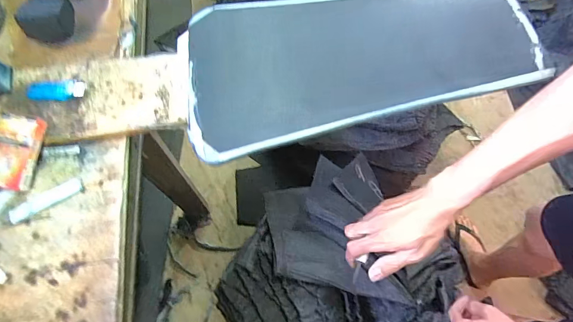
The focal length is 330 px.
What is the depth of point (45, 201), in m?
0.406
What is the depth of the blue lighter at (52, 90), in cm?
47.0
